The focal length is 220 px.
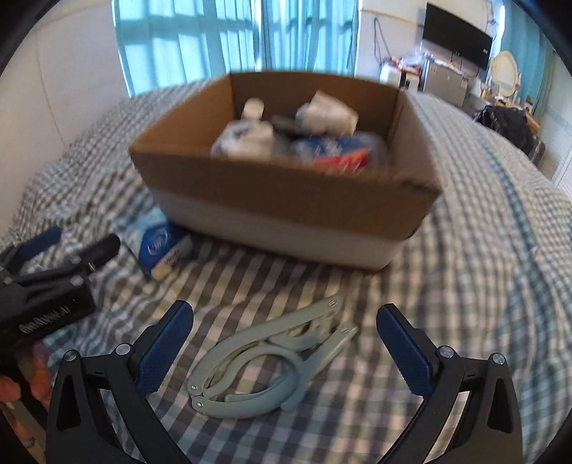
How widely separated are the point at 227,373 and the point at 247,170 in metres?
0.13

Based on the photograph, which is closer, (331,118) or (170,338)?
(170,338)

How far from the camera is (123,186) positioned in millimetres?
230

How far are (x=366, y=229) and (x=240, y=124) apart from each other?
6.05 inches

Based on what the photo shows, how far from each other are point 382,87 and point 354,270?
0.21 m

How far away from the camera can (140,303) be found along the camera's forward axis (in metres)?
0.16

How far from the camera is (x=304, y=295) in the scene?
0.17m

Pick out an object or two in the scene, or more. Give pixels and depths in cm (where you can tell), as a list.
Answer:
- cardboard box [286, 186]: 11.6 cm
- hangers [271, 361]

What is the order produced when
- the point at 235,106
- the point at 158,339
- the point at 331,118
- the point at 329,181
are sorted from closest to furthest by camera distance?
the point at 158,339 < the point at 329,181 < the point at 331,118 < the point at 235,106

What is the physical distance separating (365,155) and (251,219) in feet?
0.40

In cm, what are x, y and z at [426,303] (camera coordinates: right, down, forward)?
(11.3, 5.1, 14.7)

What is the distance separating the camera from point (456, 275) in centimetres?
15.2

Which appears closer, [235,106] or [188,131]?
[188,131]

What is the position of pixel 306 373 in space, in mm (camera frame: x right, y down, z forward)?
(14, 87, 125)

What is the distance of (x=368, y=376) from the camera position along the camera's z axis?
5.05 inches

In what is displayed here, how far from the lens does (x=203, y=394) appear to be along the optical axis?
0.373ft

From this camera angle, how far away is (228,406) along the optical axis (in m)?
0.11

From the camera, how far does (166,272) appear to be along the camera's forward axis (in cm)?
18.3
